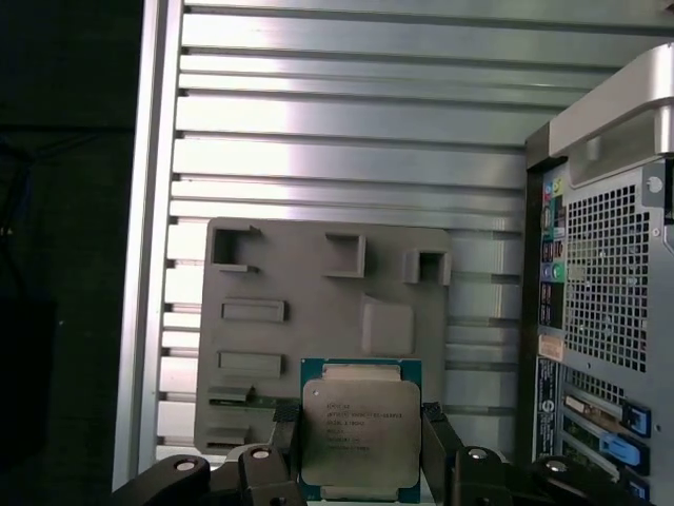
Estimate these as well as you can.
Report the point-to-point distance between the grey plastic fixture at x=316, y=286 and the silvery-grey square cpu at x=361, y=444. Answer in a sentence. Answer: They're about 22.9 cm apart.
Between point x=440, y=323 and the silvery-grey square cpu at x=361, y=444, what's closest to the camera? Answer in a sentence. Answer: The silvery-grey square cpu at x=361, y=444 is in front.
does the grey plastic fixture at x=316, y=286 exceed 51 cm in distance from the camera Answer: no
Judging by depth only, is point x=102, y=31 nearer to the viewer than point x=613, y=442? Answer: no
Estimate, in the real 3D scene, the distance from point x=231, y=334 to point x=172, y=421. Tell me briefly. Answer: ~9.7 cm
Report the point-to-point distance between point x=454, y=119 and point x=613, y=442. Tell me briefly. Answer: Roughly 28.0 cm.
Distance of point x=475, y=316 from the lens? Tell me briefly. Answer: About 37.8 cm.
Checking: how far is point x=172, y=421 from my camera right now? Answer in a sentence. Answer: It's roughly 37.5 cm from the lens.
